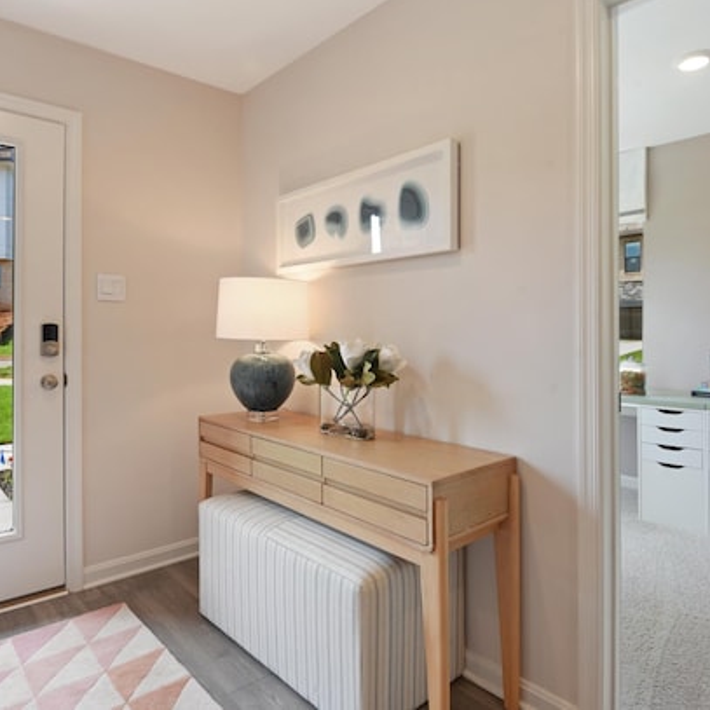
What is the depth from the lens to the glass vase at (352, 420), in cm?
210.0
